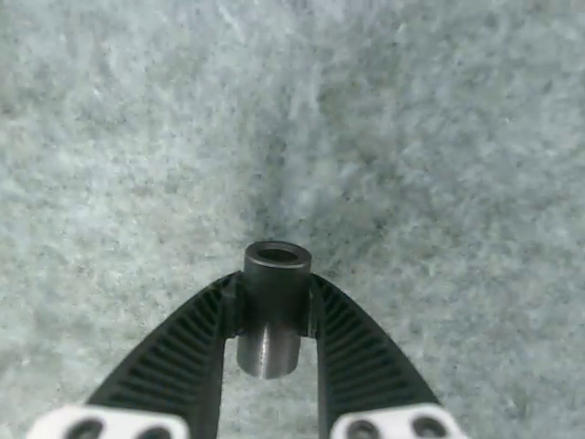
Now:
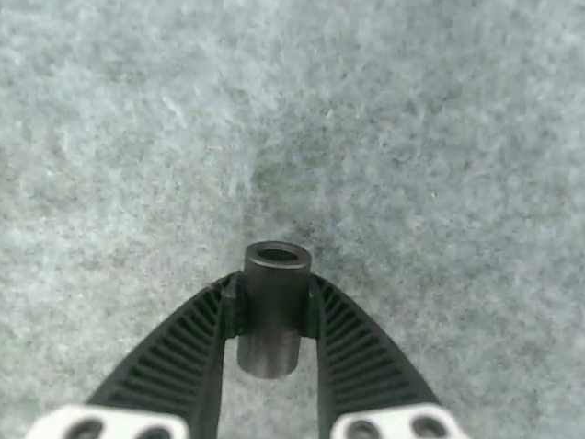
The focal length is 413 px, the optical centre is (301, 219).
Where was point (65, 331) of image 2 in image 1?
[118, 258]
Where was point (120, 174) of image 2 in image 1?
[172, 94]
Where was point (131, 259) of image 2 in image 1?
[184, 186]
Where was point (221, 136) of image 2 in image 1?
[280, 53]
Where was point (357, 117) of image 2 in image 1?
[430, 32]
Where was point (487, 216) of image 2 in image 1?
[563, 145]
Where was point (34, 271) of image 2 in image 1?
[84, 196]
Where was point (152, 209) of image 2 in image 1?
[206, 133]
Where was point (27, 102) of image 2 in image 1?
[70, 14]
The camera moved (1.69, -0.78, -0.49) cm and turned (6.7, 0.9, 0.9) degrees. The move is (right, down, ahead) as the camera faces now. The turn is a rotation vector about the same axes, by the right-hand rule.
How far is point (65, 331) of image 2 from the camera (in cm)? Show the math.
In image 1: (118, 258)
Lens distortion: small
Without the rotation = (118, 258) rotated by (-6.7, -0.9, -0.9) degrees = (108, 311)
Shift in x = 108 − 65 = 43 px
Pixels from centre = 108 − 301 = -193 px
Depth = (focal length × move right − pixels from centre × move ahead) / shift = (413 × 1.69 − (-193) × (-0.49)) / 43 = (697.97 − 94.57) / 43 = 603.4 / 43 = 14.0 cm
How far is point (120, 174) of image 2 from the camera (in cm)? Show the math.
In image 1: (172, 94)
Lens distortion: small
Without the rotation = (172, 94) rotated by (-6.7, -0.9, -0.9) degrees = (167, 147)
Shift in x = 167 − 120 = 47 px
Pixels from centre = 167 − 301 = -134 px
Depth = (focal length × move right − pixels from centre × move ahead) / shift = (413 × 1.69 − (-134) × (-0.49)) / 47 = (697.97 − 65.66) / 47 = 632.31 / 47 = 13.5 cm
